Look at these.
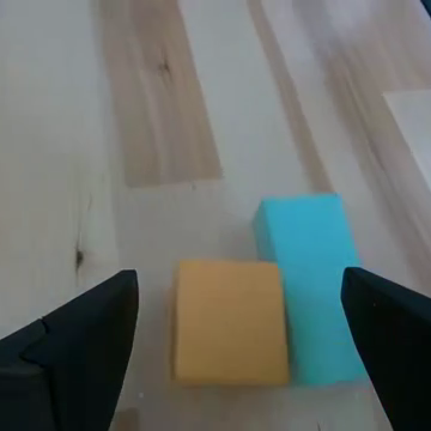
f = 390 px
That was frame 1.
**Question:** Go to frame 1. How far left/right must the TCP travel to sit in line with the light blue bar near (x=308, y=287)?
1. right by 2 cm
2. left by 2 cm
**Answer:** 1

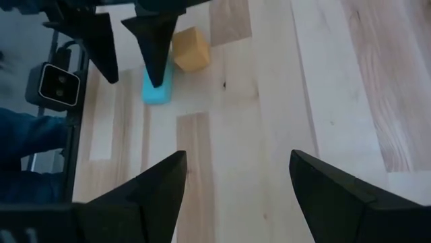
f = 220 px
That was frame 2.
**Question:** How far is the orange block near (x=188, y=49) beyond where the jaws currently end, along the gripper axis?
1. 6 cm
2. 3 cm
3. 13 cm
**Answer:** 3

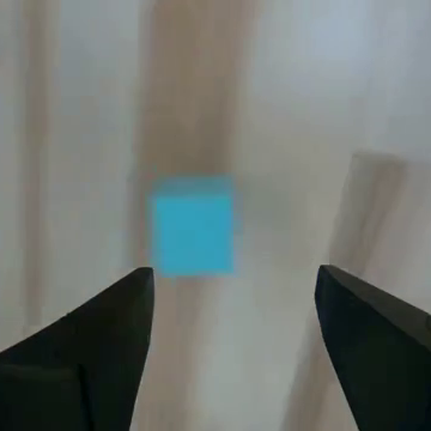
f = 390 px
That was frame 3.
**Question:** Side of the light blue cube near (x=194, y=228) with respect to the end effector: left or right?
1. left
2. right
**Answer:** 1

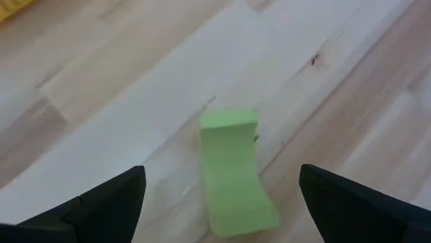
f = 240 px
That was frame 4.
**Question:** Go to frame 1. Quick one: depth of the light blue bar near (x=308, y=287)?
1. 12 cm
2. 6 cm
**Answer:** 1

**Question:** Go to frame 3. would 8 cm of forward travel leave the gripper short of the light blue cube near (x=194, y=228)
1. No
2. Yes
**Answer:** 1

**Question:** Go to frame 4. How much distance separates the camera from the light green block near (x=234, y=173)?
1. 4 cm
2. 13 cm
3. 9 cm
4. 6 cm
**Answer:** 2

